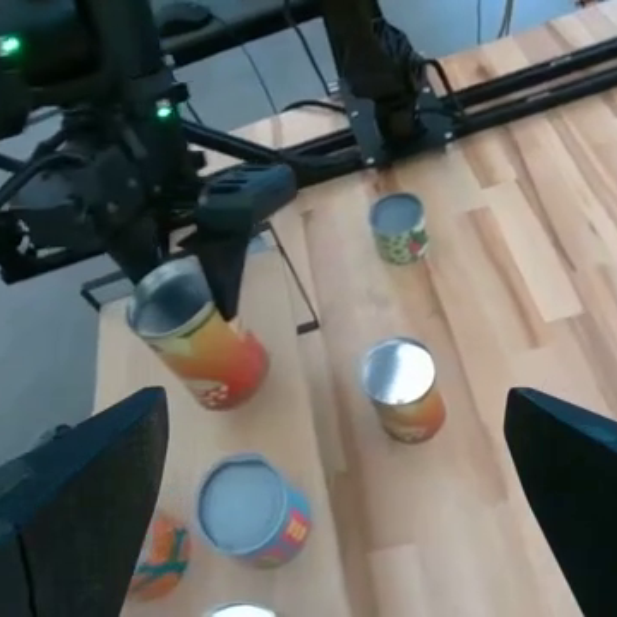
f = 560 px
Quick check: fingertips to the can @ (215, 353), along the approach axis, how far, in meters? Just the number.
0.248
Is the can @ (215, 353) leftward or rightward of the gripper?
left
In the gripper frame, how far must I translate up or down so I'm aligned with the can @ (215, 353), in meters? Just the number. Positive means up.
-0.103
